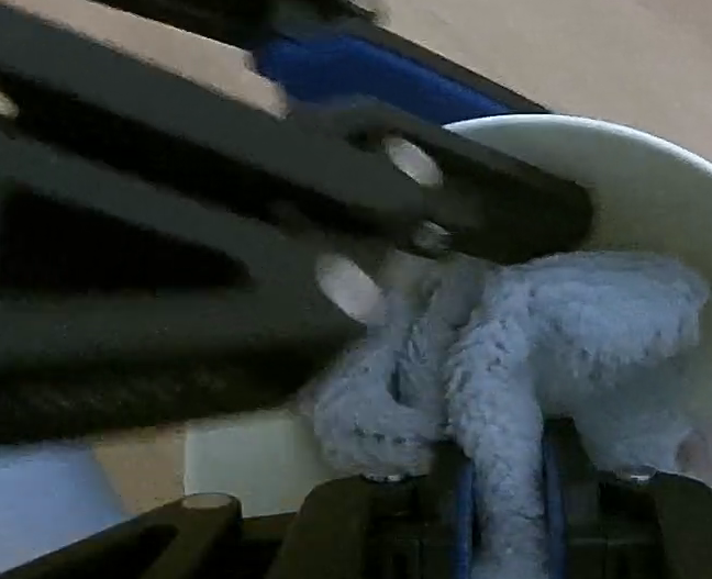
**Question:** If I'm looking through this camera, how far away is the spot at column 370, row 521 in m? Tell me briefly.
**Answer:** 0.090m from the camera.

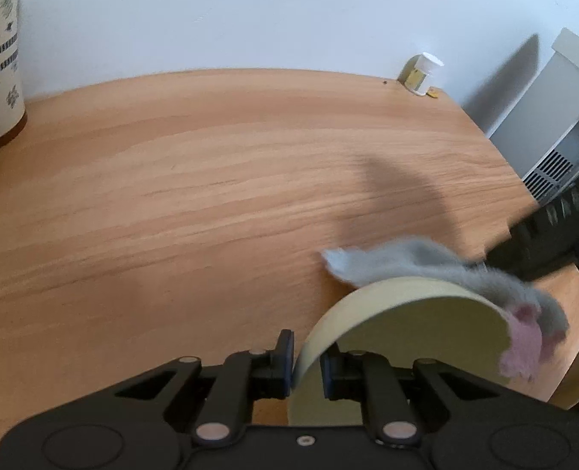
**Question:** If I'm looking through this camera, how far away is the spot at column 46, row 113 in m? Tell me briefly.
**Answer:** 0.299m from the camera.

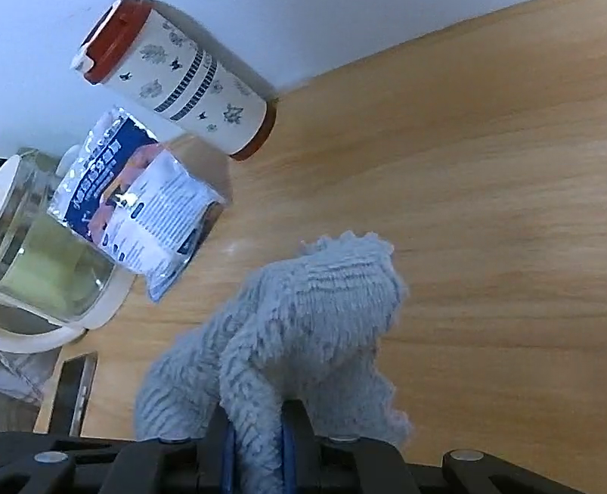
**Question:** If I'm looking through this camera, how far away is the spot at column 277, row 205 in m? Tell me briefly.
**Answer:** 0.502m from the camera.

